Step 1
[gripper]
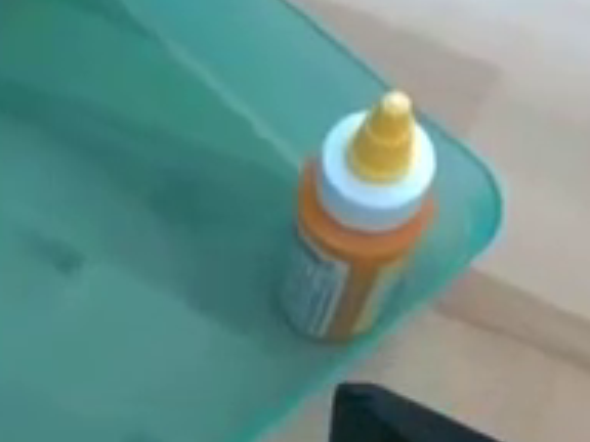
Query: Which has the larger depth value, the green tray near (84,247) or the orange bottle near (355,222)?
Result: The green tray
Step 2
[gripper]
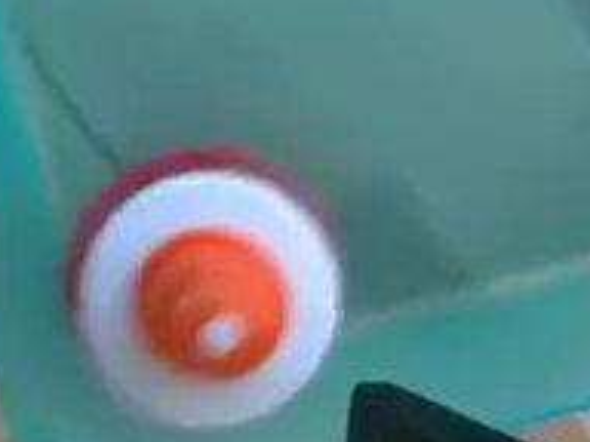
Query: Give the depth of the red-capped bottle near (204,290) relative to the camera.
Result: Roughly 10 centimeters
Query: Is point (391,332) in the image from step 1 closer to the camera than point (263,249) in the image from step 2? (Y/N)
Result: N
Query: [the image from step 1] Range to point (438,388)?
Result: Roughly 33 centimeters
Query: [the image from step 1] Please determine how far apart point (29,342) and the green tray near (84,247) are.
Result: Roughly 4 centimeters
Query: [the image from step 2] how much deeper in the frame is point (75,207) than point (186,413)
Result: Roughly 9 centimeters
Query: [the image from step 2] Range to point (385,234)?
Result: Roughly 21 centimeters
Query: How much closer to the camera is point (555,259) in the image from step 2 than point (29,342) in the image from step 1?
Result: 11 centimeters
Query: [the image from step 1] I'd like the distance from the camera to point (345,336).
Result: Roughly 32 centimeters
